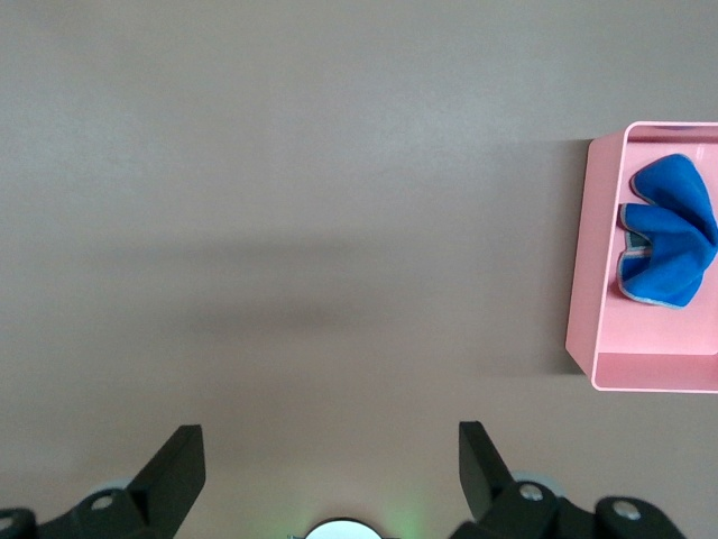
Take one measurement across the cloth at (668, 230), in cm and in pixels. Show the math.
Physical size ~ 19.4 cm
Endpoints: (667, 306), (670, 155)
Size in pixels = sqrt((670 - 667)**2 + (306 - 155)**2) = 151 px
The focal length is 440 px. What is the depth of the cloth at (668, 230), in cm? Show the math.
Distance from the camera = focal length * physical size / size in pixels = 440 * 19.4 / 151 = 56.5 cm
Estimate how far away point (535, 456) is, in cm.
67.1
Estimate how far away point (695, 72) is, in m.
0.546
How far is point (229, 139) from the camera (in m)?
0.587
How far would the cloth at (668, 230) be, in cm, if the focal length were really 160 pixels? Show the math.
Distance from the camera = focal length * physical size / size in pixels = 160 * 19.4 / 151 = 20.6 cm
